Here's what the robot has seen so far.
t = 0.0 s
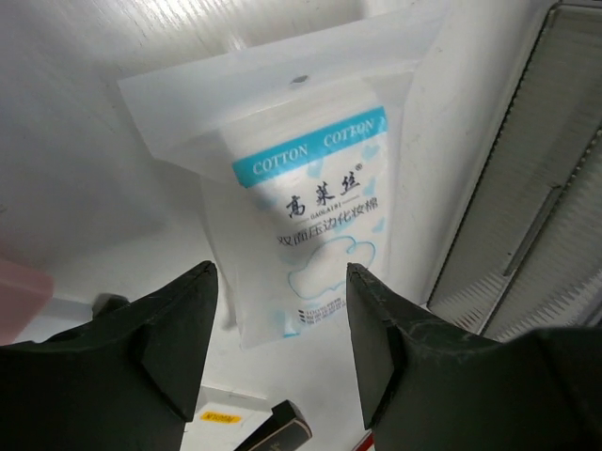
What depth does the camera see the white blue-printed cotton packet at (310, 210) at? approximately 14.7 centimetres
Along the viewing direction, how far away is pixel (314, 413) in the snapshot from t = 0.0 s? approximately 36.4 centimetres
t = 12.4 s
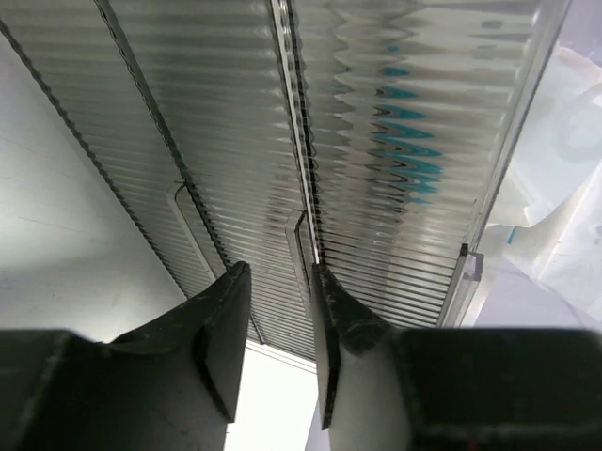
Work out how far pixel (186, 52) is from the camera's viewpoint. approximately 10.5 centimetres
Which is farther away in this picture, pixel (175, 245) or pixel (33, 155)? pixel (175, 245)
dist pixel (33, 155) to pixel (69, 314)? approximately 7.5 centimetres
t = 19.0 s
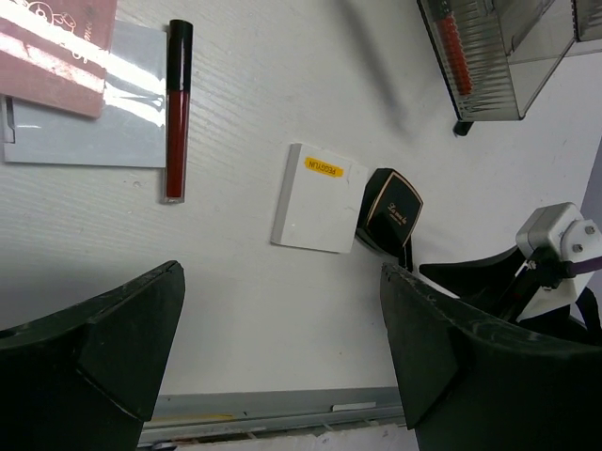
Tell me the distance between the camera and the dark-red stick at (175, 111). approximately 21.3 centimetres
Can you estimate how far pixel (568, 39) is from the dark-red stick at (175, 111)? approximately 31.3 centimetres
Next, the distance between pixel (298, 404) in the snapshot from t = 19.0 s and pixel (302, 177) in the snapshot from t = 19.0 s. approximately 20.9 centimetres
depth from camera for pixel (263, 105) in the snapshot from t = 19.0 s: approximately 25.7 centimetres
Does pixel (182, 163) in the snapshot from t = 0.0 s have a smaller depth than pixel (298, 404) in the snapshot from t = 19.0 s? yes
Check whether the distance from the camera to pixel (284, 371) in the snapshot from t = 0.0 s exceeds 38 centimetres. no
